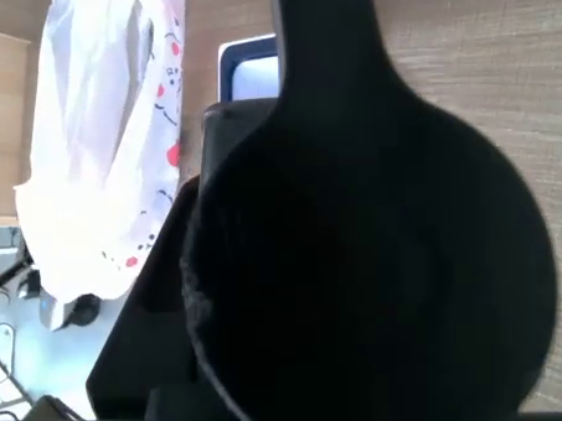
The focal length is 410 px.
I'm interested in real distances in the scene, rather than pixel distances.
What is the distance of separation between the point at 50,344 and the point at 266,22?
228.1cm

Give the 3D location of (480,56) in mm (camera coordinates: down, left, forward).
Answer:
(-92, -117, 252)

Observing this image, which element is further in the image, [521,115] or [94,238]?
[94,238]

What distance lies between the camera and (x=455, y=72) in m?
0.260

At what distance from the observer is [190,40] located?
1.354 ft

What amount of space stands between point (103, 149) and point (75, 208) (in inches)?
3.97

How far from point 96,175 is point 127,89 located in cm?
10.9

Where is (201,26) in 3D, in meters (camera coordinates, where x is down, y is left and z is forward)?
(-0.188, 0.081, 0.405)

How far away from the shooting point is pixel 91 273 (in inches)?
15.01

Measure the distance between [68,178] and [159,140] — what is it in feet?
0.488

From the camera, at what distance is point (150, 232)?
0.409 m

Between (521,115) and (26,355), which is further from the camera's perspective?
(26,355)

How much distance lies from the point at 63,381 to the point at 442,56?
7.441 feet

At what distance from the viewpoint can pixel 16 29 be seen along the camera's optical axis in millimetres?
642

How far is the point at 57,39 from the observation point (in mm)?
423

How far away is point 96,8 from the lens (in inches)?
16.27

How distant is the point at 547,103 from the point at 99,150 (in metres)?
0.423

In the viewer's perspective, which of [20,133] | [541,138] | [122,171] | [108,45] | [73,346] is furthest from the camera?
[73,346]

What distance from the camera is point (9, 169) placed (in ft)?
2.273

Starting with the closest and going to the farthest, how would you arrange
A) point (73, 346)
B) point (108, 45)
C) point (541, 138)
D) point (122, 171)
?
point (541, 138) < point (122, 171) < point (108, 45) < point (73, 346)

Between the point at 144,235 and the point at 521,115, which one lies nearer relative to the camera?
the point at 521,115

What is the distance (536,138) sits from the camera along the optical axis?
233 millimetres

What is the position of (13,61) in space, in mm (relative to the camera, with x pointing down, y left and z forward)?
(-263, 470, 660)
